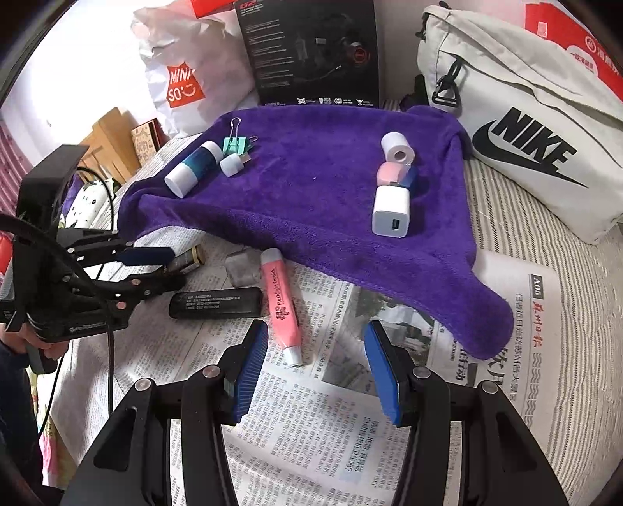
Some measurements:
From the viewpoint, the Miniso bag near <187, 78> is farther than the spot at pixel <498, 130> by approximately 3 in.
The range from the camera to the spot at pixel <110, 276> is 8 in.
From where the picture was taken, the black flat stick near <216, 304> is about 6 in away.
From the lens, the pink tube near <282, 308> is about 6 in away.
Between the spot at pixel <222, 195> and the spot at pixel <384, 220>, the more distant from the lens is the spot at pixel <222, 195>.
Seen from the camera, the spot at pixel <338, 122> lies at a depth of 10 in.
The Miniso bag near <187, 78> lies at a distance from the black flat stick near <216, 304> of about 14 in.
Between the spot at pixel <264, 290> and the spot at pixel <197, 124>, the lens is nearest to the spot at pixel <264, 290>.
